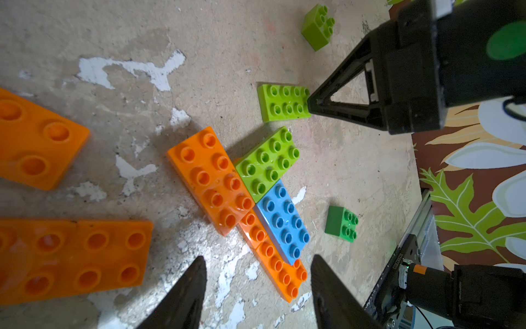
If sunlight bounced off a mirror at the orange brick @ x=61, y=258 and landed on the blue brick @ x=274, y=209, which way in the frame would the reflected light travel, left or right?
right

After turning the printed photo 360 degrees, which side of the lime green brick @ x=318, y=24 is the orange brick @ x=61, y=258 on, left or right?
left

Suppose a radar at the camera lens pinged once. Would the echo off the orange brick @ x=61, y=258 arrive after the echo off the lime green brick @ x=318, y=24?
no

Starting a slow downward pan at the top of the picture, which would a viewer see before the other: the lime green brick @ x=318, y=24 or the orange brick @ x=61, y=258?
the lime green brick

In pixel coordinates where y counts downward from the top row, which of the lime green brick @ x=318, y=24 or the orange brick @ x=61, y=258 has the larger y value?
the orange brick

To make the lime green brick @ x=318, y=24 as far from the camera as the orange brick @ x=61, y=258, which way would the lime green brick @ x=318, y=24 need to move, away from the camera or toward the camera?
toward the camera

